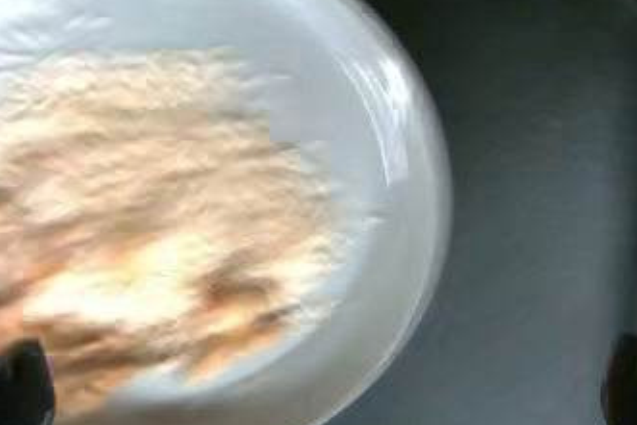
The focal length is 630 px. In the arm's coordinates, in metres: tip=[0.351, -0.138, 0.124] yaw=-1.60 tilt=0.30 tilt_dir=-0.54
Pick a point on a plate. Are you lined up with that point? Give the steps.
Plate: pixel (393, 168)
Going straight down, the gripper lands at: (277, 177)
Error right in the picture ≈ 0.041 m
Error up in the picture ≈ 0.002 m
Picture right, in the arm's axes = (cos(yaw), sin(yaw)) = (cos(-1.60), sin(-1.60)) = (-0.029, -1.000)
Picture up, in the arm's axes = (-sin(yaw), cos(yaw)) = (1.000, -0.029)
Move = error right · picture right + error up · picture up = 0.041 · (-0.029, -1.000) + 0.002 · (1.000, -0.029) = (0.001, -0.041) m
Goal = tip + move = (0.351, -0.138) + (0.001, -0.041) = (0.352, -0.179) m
Length of the move = √(0.001² + (-0.041)²) = 0.041 m
Lined up (within 0.02 m)? 0.041 ≥ 0.02, so no
